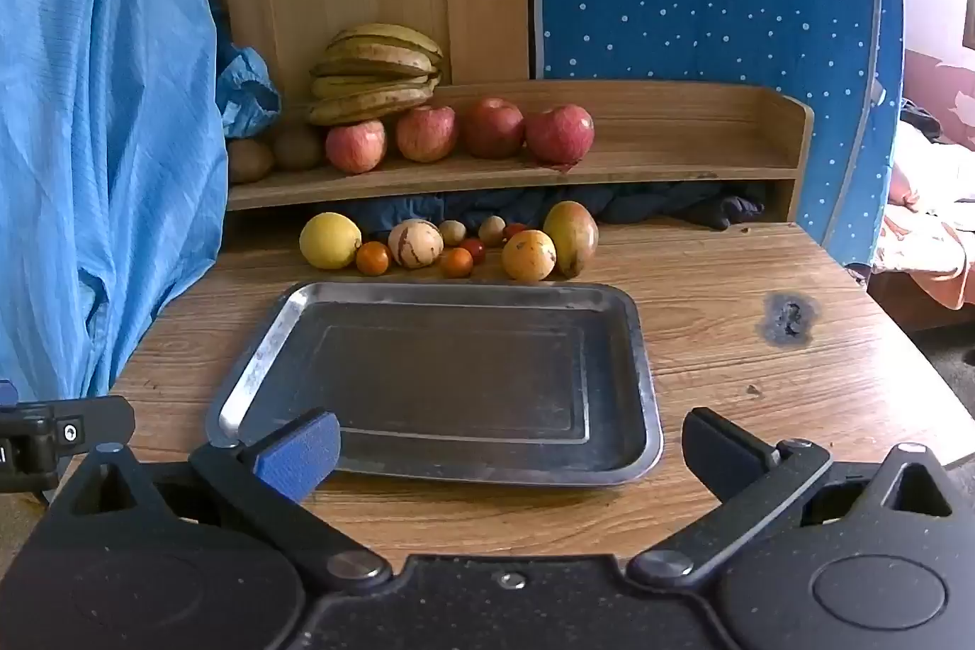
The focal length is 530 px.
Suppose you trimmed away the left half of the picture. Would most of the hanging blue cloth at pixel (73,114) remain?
no
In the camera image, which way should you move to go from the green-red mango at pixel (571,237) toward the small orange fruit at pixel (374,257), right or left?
left
